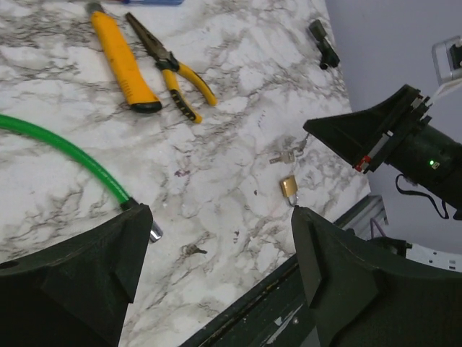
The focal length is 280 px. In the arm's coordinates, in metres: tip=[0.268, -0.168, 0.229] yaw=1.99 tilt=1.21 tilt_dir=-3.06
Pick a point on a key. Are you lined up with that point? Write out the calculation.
Key: at (286, 157)
Going straight down, the gripper lands at: (95, 225)
Gap right in the image: about 0.331 m
Gap up in the image: about 0.138 m
Image right, in the arm's axes = (cos(yaw), sin(yaw)) = (cos(1.99), sin(1.99)) = (-0.407, 0.913)
Image up, in the arm's axes = (-sin(yaw), cos(yaw)) = (-0.913, -0.407)
Move = gap right * image right + gap up * image up = 0.331 * (-0.407, 0.913) + 0.138 * (-0.913, -0.407) = (-0.261, 0.246) m
New position = tip + move = (0.268, -0.168) + (-0.261, 0.246) = (0.007, 0.078) m
Length of the move = sqrt((-0.261)^2 + 0.246^2) = 0.359 m
Lined up (within 0.02 m)? 0.359 >= 0.02, so no
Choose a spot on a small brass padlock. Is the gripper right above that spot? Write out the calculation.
Small brass padlock: at (289, 187)
Going straight down, the gripper lands at: (95, 225)
Gap right in the image: about 0.330 m
Gap up in the image: about 0.078 m
Image right, in the arm's axes = (cos(yaw), sin(yaw)) = (cos(1.99), sin(1.99)) = (-0.407, 0.913)
Image up, in the arm's axes = (-sin(yaw), cos(yaw)) = (-0.913, -0.407)
Move = gap right * image right + gap up * image up = 0.330 * (-0.407, 0.913) + 0.078 * (-0.913, -0.407) = (-0.206, 0.270) m
New position = tip + move = (0.268, -0.168) + (-0.206, 0.270) = (0.062, 0.102) m
Length of the move = sqrt((-0.206)^2 + 0.270^2) = 0.340 m
Lined up (within 0.02 m)? 0.340 >= 0.02, so no
